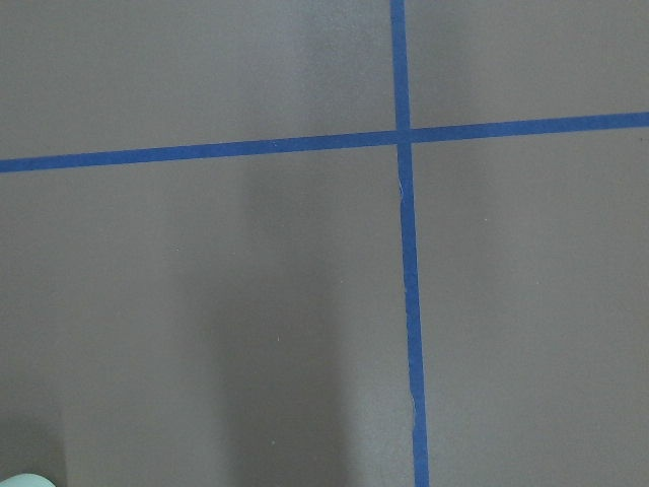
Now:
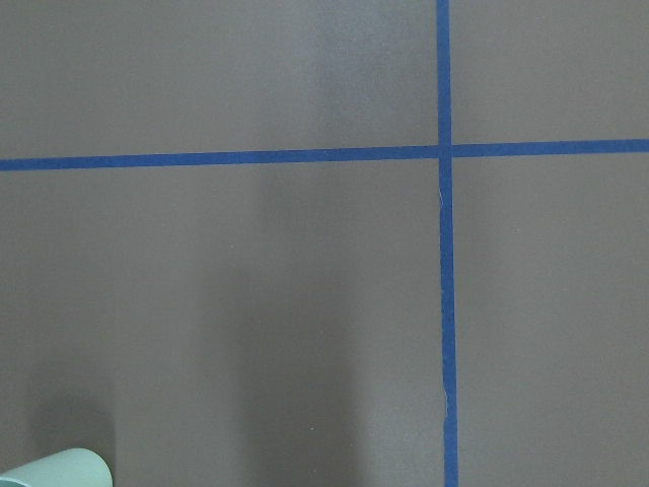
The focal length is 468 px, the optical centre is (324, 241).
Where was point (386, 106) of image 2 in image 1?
[338, 89]
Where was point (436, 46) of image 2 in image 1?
[390, 19]
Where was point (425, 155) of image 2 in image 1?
[384, 141]
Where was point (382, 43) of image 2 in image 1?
[331, 18]
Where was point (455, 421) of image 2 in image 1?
[425, 428]
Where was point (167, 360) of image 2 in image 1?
[115, 376]
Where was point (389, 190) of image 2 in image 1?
[345, 182]
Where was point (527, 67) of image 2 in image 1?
[491, 39]
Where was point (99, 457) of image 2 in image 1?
[50, 482]
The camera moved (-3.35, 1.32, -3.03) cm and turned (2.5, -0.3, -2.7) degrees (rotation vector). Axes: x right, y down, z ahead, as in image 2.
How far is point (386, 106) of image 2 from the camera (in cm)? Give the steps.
In image 1: (338, 89)
Lens distortion: small
Without the rotation = (338, 89) rotated by (-2.5, 0.3, 2.7) degrees = (347, 112)
Parallax in x = 347 - 386 = -39 px
Pixels from centre = 347 - 324 = 23 px
Depth = (focal length * move right - pixels from centre * move ahead) / parallax = (468 * (-3.35) - 23 * (-3.03)) / (-39) = (-1567.8 - (-69.69)) / (-39) = -1498.11 / (-39) = 38.4 cm
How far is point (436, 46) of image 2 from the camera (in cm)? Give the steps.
In image 1: (390, 19)
Lens distortion: small
Without the rotation = (390, 19) rotated by (-2.5, 0.3, 2.7) degrees = (401, 47)
Parallax in x = 401 - 436 = -35 px
Pixels from centre = 401 - 324 = 77 px
Depth = (focal length * move right - pixels from centre * move ahead) / parallax = (468 * (-3.35) - 77 * (-3.03)) / (-35) = (-1567.8 - (-233.31)) / (-35) = -1334.49 / (-35) = 38.1 cm
